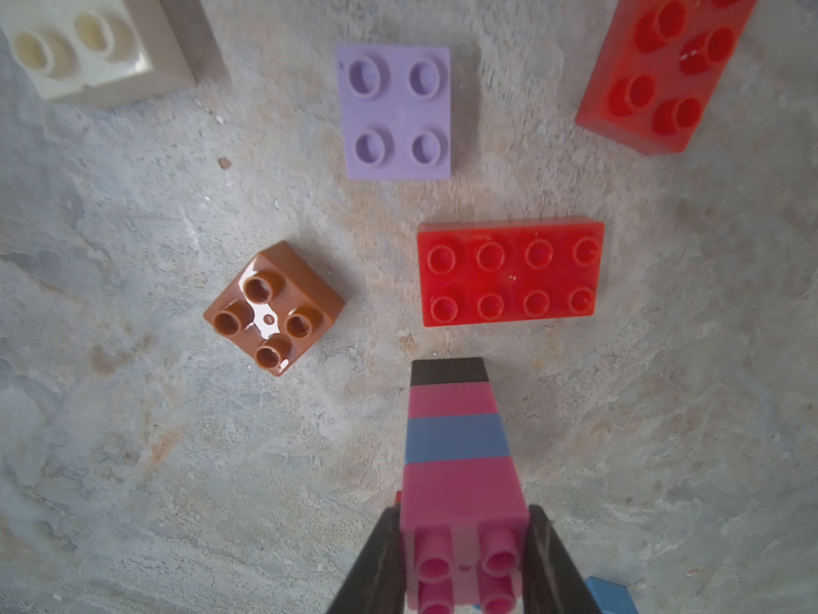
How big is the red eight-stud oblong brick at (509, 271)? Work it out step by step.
True size ≈ 5.6 cm
Opposite edges: (420, 275), (600, 268)
Size in the image = √((600 - 420)² + (275 - 268)²) = 180 px
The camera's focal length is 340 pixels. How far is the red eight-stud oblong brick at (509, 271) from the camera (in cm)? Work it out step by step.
Distance from the camera = focal length × true size / size in the image = 340 × 5.6 / 180 = 10.6 cm
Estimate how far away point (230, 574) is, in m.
0.183
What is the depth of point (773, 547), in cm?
20.3
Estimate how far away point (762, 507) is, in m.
0.188
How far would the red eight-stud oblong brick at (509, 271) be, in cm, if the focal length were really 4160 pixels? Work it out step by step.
Distance from the camera = focal length × true size / size in the image = 4160 × 5.6 / 180 = 129.4 cm
